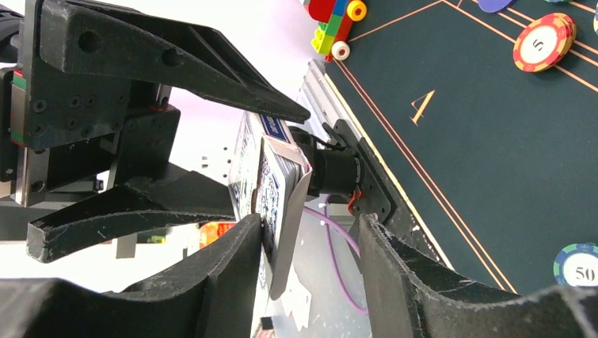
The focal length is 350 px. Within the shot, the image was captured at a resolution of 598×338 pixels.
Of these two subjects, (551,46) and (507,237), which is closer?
(551,46)

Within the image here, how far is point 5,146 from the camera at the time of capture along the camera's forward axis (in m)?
0.143

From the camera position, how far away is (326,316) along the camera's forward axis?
54.8 cm

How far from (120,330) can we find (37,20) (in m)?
0.126

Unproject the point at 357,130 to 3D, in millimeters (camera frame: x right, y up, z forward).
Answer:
(88, 58, 514)

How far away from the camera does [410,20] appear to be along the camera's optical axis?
420 millimetres

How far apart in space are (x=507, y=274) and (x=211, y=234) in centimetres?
64.8

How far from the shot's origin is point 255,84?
192 mm

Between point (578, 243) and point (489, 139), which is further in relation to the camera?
point (489, 139)

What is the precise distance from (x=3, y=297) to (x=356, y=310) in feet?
1.603

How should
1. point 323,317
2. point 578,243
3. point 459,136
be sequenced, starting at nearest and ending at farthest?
1. point 578,243
2. point 459,136
3. point 323,317

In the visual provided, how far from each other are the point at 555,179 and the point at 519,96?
0.248 feet

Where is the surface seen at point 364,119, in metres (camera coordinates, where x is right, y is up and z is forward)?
(0.096, 0.071, 0.498)

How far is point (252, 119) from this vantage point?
7.15 inches

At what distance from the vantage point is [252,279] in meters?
0.119

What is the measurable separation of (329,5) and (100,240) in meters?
0.457

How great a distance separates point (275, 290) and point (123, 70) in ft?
0.355

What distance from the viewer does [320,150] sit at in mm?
467

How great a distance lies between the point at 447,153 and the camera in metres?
0.349

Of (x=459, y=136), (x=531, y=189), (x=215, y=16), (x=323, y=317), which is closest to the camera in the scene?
(x=531, y=189)

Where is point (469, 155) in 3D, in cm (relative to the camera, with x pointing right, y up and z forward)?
(16.4, 1.3, 32.4)

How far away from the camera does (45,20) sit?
0.399 feet
